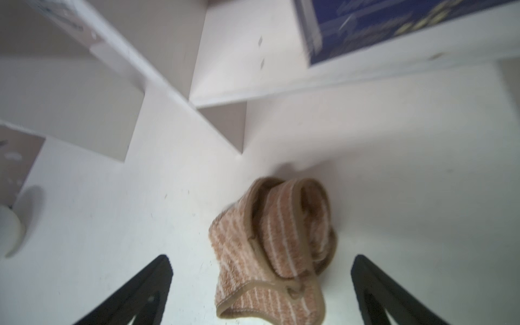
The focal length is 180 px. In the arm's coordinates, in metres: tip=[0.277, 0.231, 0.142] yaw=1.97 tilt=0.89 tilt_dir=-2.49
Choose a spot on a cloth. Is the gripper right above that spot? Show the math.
Cloth: pixel (270, 247)
Where the gripper would land: (286, 255)
Offset right in the picture ≈ -0.015 m
Offset up in the picture ≈ 0.005 m
Picture right, in the arm's axes = (cos(yaw), sin(yaw)) = (cos(1.97), sin(1.97)) = (-0.389, 0.921)
Picture up, in the arm's axes = (-sin(yaw), cos(yaw)) = (-0.921, -0.389)
Move = offset right × picture right + offset up × picture up = -0.015 × (-0.389, 0.921) + 0.005 × (-0.921, -0.389) = (0.001, -0.016) m
Target = tip + move = (0.277, 0.231) + (0.001, -0.016) = (0.278, 0.215) m
Distance to move = √(0.001² + (-0.016)²) = 0.016 m
Lined up (within 0.02 m)? 0.016 < 0.02, so yes
